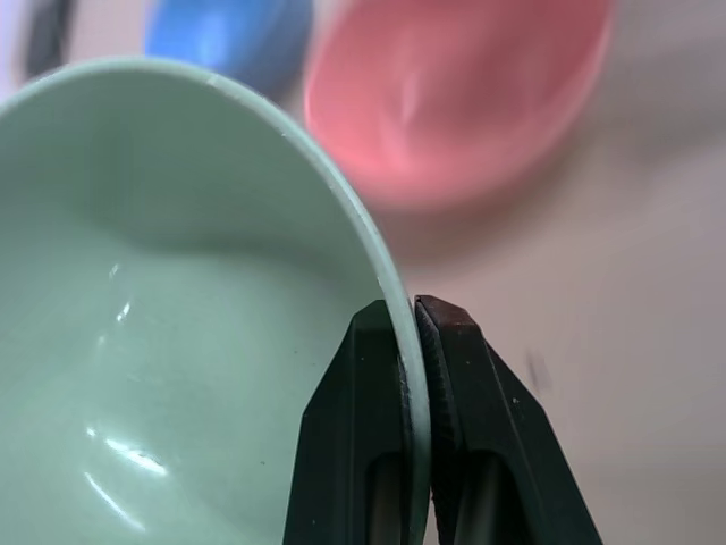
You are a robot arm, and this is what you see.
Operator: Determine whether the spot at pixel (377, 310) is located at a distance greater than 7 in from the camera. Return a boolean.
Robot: False
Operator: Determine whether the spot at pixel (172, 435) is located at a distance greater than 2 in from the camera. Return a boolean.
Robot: True
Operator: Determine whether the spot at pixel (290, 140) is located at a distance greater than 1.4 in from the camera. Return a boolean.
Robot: True
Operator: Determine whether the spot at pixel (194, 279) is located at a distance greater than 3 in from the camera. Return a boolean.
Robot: True
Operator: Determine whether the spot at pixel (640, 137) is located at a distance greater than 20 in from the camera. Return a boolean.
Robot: False
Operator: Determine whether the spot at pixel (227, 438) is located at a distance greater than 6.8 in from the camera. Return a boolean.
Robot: False
